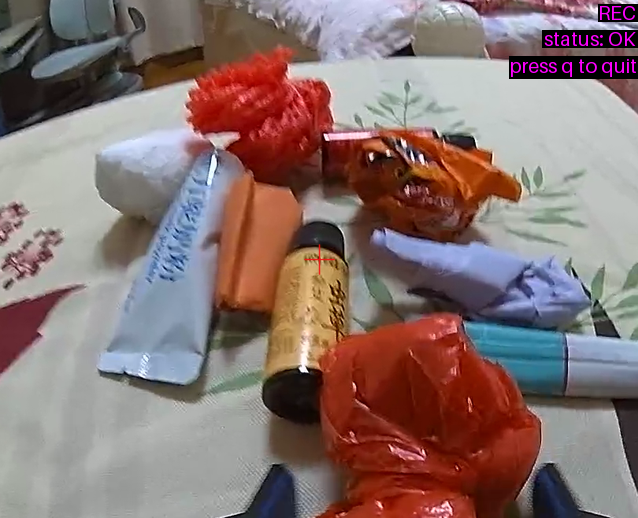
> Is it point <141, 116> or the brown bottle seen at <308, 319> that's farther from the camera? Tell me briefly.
Point <141, 116>, by depth.
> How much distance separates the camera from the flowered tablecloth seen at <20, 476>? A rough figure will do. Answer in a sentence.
I'd say 5 inches.
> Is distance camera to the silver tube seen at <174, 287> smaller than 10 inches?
Yep.
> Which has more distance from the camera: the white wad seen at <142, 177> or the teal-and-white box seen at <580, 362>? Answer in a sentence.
It would be the white wad.
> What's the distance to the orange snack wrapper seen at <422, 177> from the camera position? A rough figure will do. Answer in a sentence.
The depth is 6 inches.
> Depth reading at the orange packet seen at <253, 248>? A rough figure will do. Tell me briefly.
Close to 7 inches.
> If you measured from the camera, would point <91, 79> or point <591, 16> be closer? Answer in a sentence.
The nearer one is point <591, 16>.
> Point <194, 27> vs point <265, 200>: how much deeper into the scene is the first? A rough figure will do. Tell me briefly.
94 inches more distance.
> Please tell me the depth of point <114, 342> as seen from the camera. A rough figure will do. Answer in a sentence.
The camera is 6 inches from point <114, 342>.
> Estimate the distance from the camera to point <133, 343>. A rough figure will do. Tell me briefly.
About 6 inches.
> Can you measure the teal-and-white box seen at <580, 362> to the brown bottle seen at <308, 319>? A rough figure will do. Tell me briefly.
Straight line: 3 inches.
